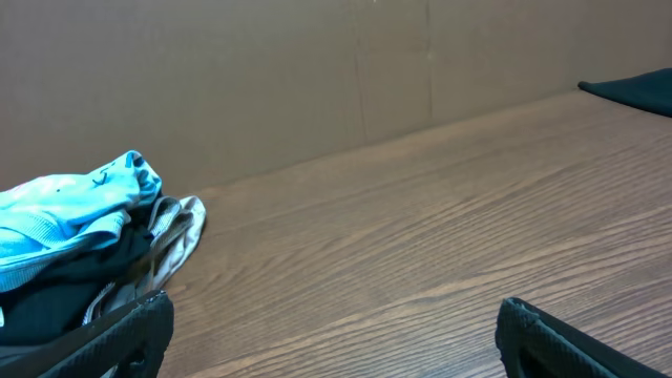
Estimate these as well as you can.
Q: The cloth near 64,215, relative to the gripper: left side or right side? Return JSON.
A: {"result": "left"}
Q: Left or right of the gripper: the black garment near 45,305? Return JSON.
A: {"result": "left"}
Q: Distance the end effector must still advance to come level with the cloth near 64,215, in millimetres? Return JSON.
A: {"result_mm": 176}
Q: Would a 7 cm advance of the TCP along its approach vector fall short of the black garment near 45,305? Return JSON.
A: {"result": true}
